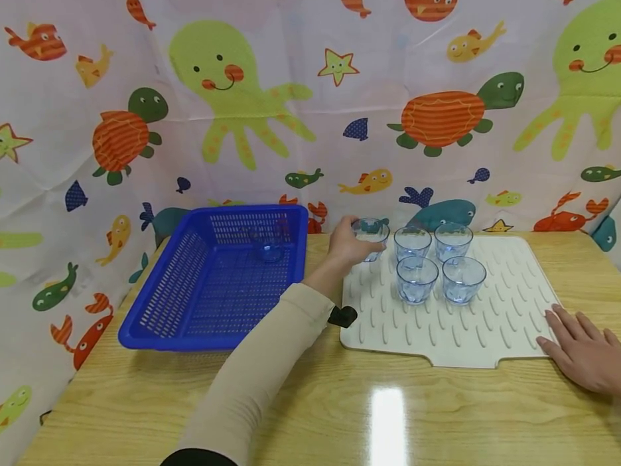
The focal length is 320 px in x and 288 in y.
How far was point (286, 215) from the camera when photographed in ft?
2.343

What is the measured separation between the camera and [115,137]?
0.608 metres

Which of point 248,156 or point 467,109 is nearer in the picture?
point 467,109

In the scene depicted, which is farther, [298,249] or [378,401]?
[298,249]

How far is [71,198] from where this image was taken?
1.711 feet

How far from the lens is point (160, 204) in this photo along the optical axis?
750 millimetres

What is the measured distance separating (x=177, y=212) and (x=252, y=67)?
40.8 cm

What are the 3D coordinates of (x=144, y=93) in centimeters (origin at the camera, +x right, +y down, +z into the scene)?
(-28.8, -27.0, 58.7)

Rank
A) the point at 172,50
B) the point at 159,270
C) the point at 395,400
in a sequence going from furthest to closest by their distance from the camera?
the point at 159,270
the point at 172,50
the point at 395,400

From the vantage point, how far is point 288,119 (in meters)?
0.589

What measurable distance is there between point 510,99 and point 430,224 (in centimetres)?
31.7

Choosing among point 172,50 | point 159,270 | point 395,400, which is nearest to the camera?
point 395,400

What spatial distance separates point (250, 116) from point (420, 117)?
12.01 inches

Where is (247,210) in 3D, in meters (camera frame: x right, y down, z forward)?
(-0.136, -0.055, 0.718)

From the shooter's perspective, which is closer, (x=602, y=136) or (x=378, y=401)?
(x=378, y=401)

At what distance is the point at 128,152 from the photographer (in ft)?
2.115

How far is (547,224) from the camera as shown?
0.678m

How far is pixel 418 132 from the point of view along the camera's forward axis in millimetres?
572

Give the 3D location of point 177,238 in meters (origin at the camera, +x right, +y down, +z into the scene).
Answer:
(-0.263, 0.012, 0.666)

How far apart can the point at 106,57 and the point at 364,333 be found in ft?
2.173

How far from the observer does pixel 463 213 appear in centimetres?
71.3

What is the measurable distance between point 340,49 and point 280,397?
1.969 feet

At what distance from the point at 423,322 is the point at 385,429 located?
0.639 feet
